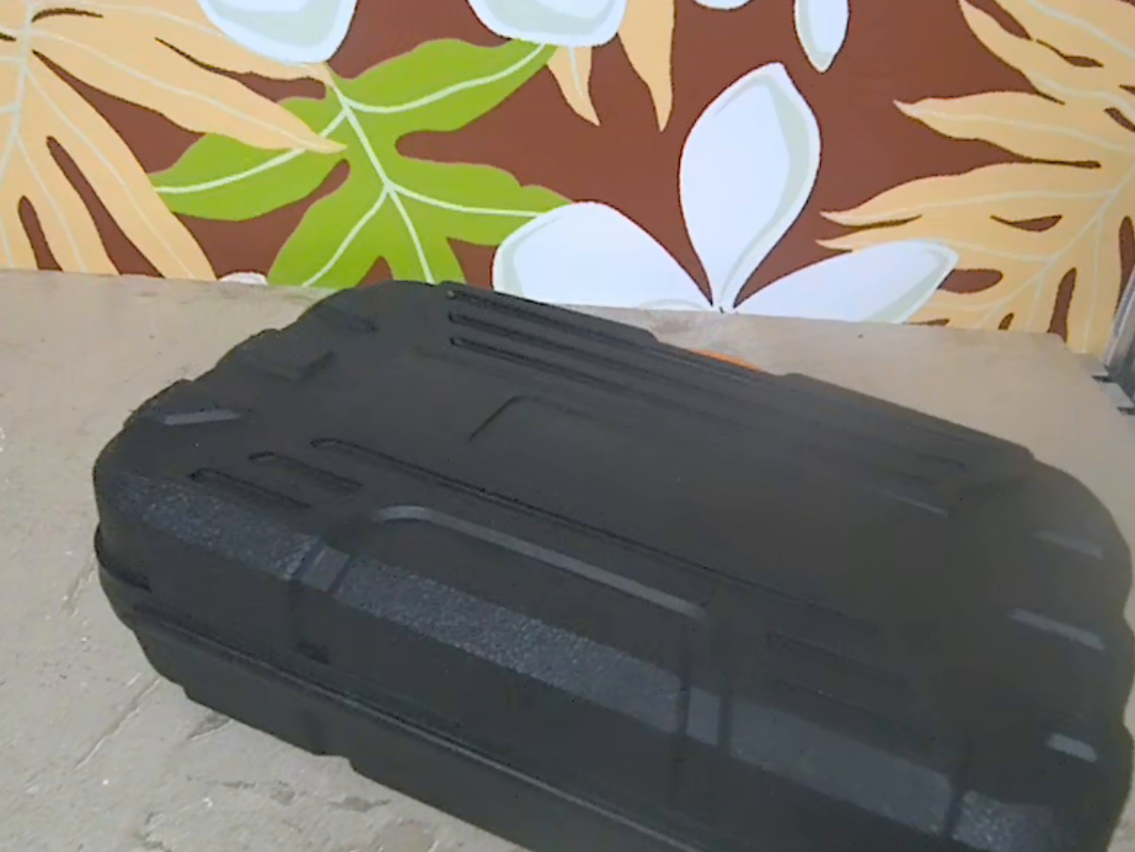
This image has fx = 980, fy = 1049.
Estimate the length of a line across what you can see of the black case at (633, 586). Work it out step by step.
Physical size ≈ 23.9 cm
Edges: (173, 385), (1122, 801)
Size in the image = √((1122 - 173)² + (801 - 385)²) = 1036 px
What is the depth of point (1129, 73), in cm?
44.4
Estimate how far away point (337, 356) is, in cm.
27.4
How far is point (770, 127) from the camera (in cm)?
44.9
